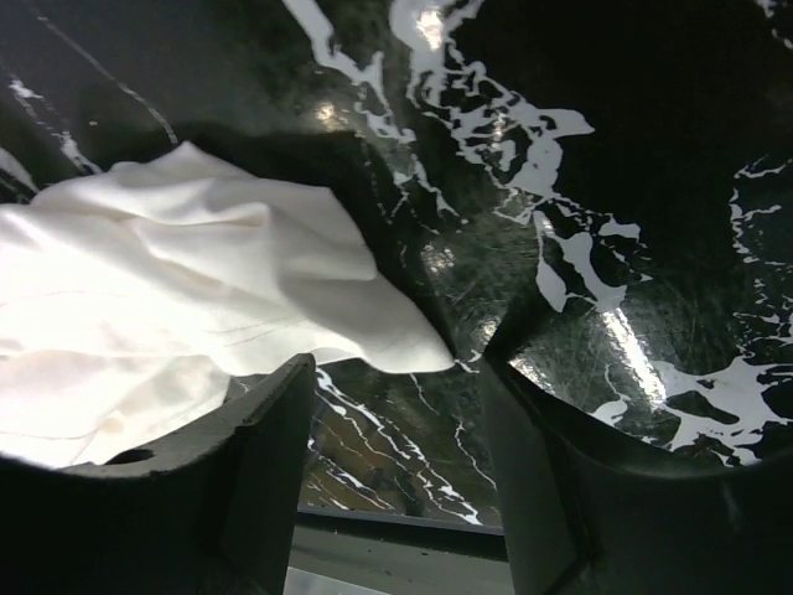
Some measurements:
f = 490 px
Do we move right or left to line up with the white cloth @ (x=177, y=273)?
Left.
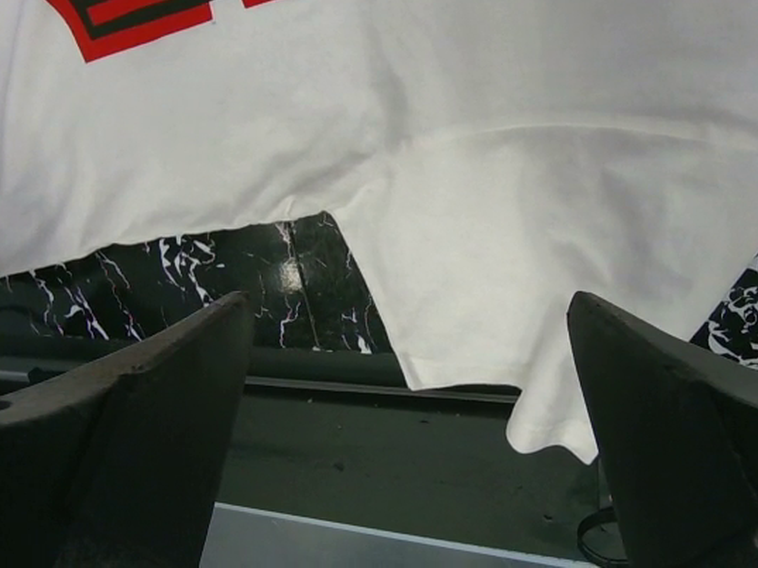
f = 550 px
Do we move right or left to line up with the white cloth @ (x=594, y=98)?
Right.
